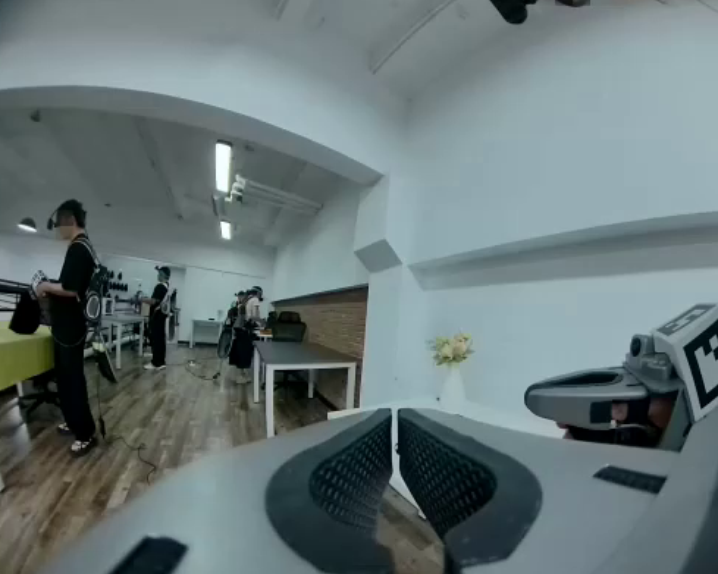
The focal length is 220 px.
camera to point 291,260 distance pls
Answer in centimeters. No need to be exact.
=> 433 centimeters.
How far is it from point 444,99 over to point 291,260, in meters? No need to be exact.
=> 3.67 meters.
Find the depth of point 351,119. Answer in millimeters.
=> 1393 millimeters.
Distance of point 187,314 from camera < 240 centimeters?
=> Nope.
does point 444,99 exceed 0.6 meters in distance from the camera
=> Yep.
